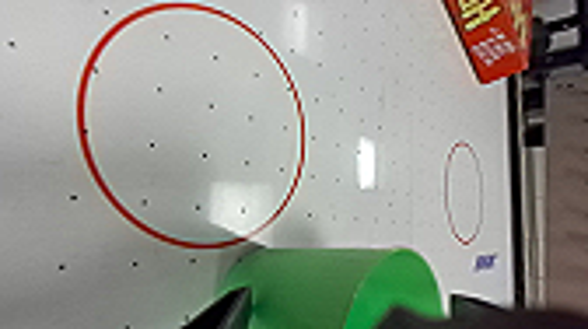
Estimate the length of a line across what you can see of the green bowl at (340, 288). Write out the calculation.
Actual span: about 10.8 cm
Opposite edges: (222, 288), (435, 288)
Span in pixels = 435 - 222 = 213 px
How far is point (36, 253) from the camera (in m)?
0.111
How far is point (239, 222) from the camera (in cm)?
16.7
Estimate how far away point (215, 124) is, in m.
0.161
